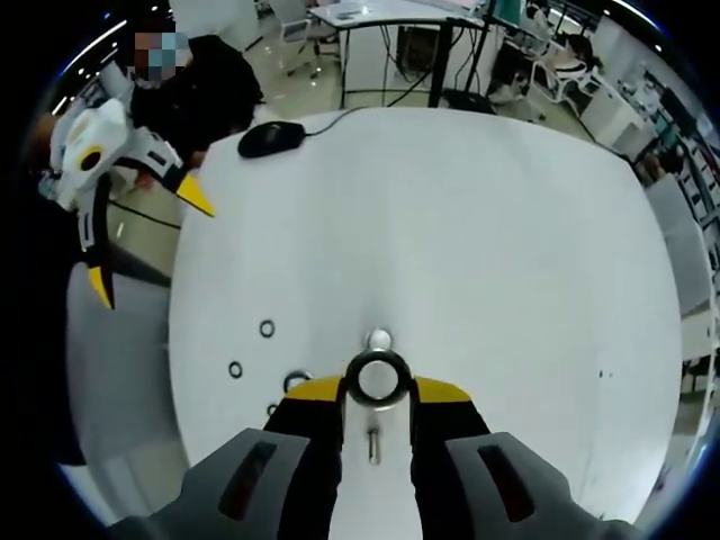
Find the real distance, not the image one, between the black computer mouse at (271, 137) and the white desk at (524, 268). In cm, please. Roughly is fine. 38 cm
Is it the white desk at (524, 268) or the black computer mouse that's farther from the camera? the black computer mouse
